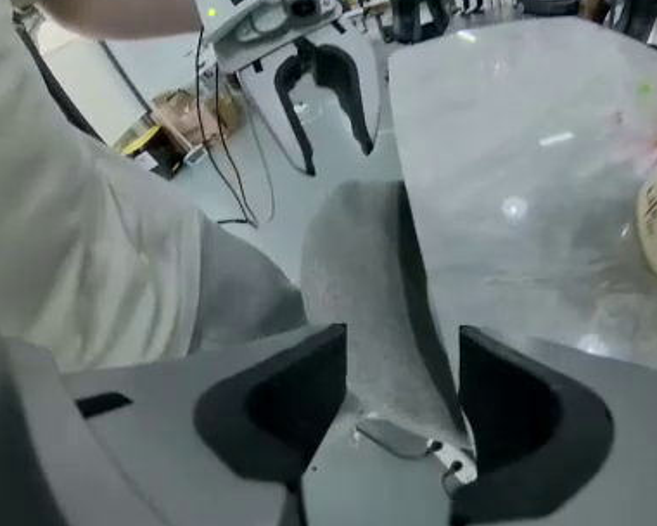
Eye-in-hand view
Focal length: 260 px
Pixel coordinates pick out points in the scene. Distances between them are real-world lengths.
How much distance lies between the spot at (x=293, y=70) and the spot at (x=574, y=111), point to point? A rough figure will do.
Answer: Somewhere around 39 cm.
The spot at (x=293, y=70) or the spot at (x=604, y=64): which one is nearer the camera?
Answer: Should be the spot at (x=293, y=70).
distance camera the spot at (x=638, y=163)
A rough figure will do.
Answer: Somewhere near 15 cm.
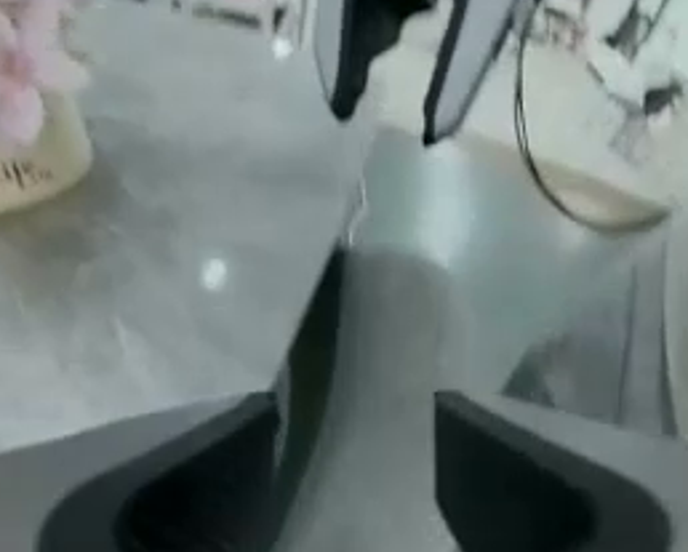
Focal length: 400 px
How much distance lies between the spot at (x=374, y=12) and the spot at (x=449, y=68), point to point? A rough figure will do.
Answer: Somewhere around 9 cm.
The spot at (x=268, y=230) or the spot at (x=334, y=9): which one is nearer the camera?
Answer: Should be the spot at (x=334, y=9).
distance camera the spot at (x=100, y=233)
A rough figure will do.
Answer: Somewhere near 27 cm.
